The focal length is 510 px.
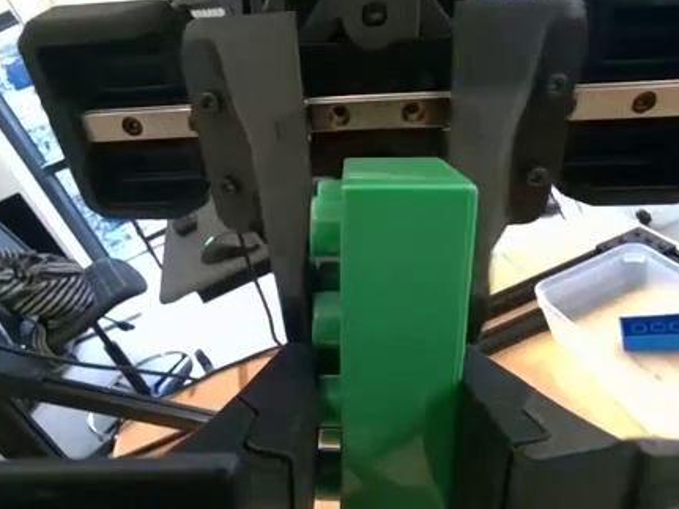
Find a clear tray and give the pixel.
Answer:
[596,317]

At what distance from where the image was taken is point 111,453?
2.181ft

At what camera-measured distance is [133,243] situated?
3.292m

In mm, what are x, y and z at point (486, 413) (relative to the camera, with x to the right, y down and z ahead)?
(20, 22, 69)

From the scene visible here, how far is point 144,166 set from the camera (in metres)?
0.150

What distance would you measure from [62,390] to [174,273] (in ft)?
1.473

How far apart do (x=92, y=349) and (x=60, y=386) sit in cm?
155.6

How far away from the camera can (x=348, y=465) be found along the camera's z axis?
0.085m

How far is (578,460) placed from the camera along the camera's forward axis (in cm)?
4.8

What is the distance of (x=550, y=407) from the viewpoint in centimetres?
7.1

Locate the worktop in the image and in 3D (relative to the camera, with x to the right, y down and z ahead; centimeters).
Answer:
(547, 374), at (21.5, 12.4, 53.4)

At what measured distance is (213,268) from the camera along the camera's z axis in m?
0.886

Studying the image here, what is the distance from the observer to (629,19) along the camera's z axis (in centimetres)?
12.8

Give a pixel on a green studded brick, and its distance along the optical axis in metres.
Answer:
[404,342], 0.081 metres

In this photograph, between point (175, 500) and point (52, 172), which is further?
point (52, 172)

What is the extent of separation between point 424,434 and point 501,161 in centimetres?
6.2

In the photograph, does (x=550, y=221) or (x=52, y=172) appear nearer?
(x=550, y=221)

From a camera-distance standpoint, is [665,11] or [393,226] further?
[665,11]

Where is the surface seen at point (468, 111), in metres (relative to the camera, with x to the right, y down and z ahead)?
(0.028, -0.032, 0.114)

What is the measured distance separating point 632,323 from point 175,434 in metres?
0.534
